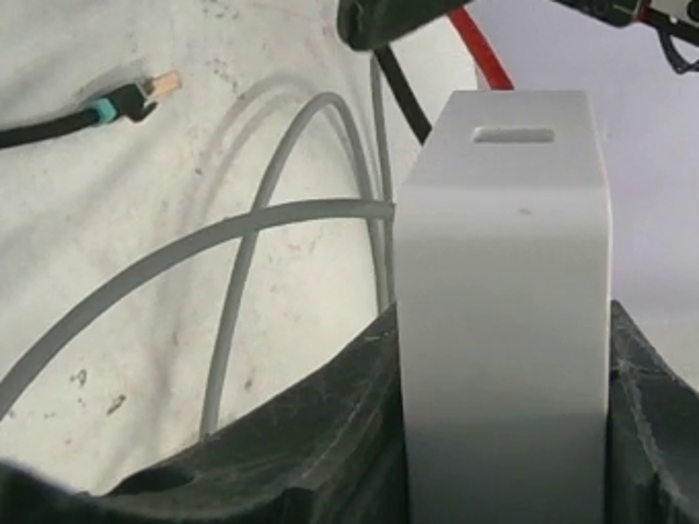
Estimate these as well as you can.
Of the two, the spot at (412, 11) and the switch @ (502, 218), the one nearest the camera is the switch @ (502, 218).
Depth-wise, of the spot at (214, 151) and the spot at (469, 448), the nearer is the spot at (469, 448).
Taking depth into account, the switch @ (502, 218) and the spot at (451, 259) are 0.3 inches apart.
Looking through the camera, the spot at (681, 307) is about 36.5 inches away.
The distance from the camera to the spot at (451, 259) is 3.6 inches.
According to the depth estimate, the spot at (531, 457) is 3.9 inches from the camera.
